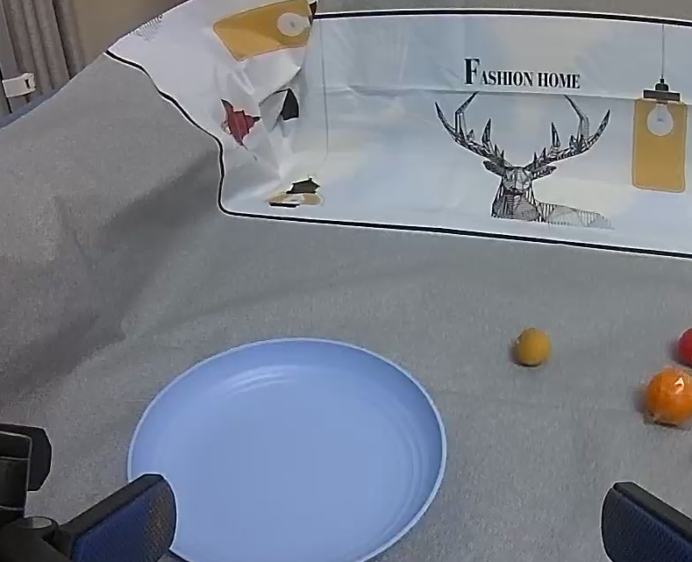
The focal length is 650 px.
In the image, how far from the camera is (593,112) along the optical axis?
0.662 m

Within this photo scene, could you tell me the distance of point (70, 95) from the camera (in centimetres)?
54.9

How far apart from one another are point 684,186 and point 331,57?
0.419m

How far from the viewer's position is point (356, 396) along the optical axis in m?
0.443

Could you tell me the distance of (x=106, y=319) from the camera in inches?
19.70

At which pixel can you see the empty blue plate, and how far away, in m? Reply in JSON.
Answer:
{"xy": [186, 443], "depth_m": 0.414}

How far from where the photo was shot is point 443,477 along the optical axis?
1.176ft

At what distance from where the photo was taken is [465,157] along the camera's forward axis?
0.719 metres

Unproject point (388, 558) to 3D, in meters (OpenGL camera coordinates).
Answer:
(0.022, -0.155, -0.344)

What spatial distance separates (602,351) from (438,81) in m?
0.374

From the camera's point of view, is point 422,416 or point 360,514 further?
point 422,416

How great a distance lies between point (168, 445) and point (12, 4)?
83.3 centimetres

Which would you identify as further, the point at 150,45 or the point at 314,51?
the point at 314,51

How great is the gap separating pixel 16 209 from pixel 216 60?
1.020 feet

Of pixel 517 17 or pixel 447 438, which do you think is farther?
pixel 517 17

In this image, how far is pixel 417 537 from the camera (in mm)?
356

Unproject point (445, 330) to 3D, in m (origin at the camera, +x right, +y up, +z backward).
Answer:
(0.078, -0.038, -0.511)

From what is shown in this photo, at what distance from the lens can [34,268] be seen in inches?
16.82
